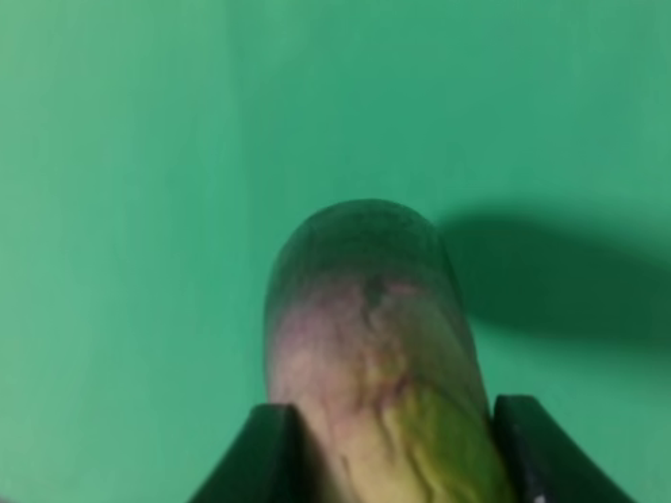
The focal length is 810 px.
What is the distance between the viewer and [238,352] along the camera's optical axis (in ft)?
0.98

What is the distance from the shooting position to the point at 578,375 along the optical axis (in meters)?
0.25

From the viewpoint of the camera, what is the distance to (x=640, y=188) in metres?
0.22

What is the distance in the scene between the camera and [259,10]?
0.26 meters

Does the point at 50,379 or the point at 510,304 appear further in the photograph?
the point at 50,379

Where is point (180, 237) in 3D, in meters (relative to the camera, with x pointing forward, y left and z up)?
(0.294, 0.055, 0.005)

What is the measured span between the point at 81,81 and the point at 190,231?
65 millimetres

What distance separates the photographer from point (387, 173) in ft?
0.83

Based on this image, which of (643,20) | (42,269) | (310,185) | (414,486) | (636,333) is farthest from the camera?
(42,269)

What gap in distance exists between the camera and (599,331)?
9.46 inches

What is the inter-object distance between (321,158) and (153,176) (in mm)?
67

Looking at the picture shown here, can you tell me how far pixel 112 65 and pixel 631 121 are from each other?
0.17 meters

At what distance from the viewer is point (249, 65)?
0.860ft

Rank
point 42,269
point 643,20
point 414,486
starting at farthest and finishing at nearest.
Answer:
1. point 42,269
2. point 643,20
3. point 414,486

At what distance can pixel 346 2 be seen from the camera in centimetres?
24.2

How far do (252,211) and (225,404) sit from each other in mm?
79

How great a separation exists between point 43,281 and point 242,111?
118mm

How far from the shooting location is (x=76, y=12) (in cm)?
28.4

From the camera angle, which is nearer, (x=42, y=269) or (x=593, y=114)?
(x=593, y=114)

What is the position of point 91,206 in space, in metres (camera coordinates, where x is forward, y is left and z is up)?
(0.307, 0.091, 0.017)

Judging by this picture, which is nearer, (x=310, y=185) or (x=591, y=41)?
(x=591, y=41)

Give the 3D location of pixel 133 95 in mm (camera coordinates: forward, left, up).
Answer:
(284, 70, 54)

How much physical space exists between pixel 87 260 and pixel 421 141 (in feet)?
0.47
